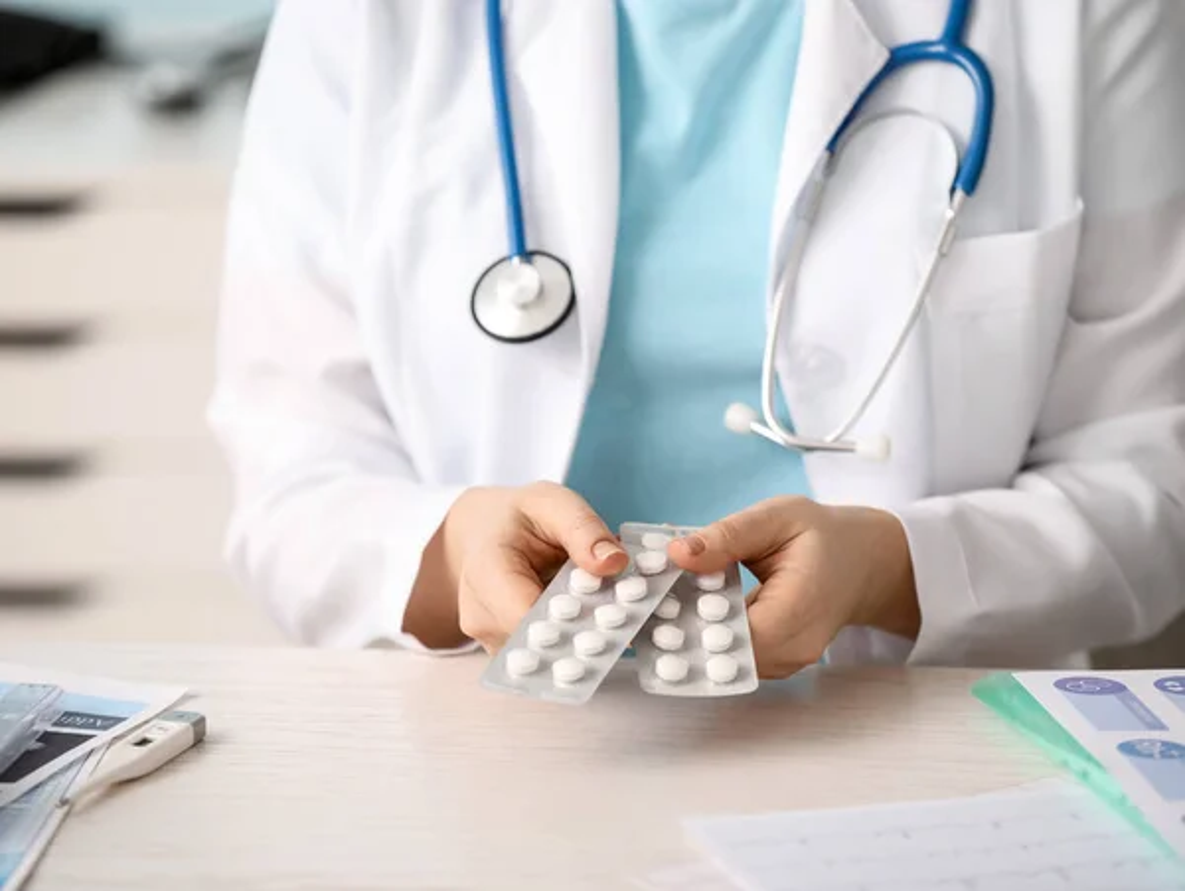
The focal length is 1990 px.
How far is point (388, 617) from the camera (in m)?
0.891
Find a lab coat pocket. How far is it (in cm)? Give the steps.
Pixel: (996, 348)
Edge pixels: (956, 490), (1026, 232)
Size in the image = √((1026 - 956)² + (490 - 232)²) = 267 px
True size ≈ 12.6 cm
Depth = focal length × true size / size in the image = 1990 × 12.6 / 267 = 93.9 cm
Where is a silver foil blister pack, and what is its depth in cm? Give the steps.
Pixel: (581, 629)
Edge pixels: (500, 690), (666, 558)
Size in the image = √((666 - 500)² + (690 - 558)²) = 212 px
True size ≈ 7.9 cm
Depth = focal length × true size / size in the image = 1990 × 7.9 / 212 = 74.2 cm
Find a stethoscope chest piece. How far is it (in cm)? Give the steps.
Pixel: (524, 297)
Edge pixels: (474, 319), (571, 277)
Size in the image = √((571 - 474)² + (319 - 277)²) = 106 px
True size ≈ 4.9 cm
Depth = focal length × true size / size in the image = 1990 × 4.9 / 106 = 92.0 cm
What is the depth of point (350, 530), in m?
0.913
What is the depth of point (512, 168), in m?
0.945
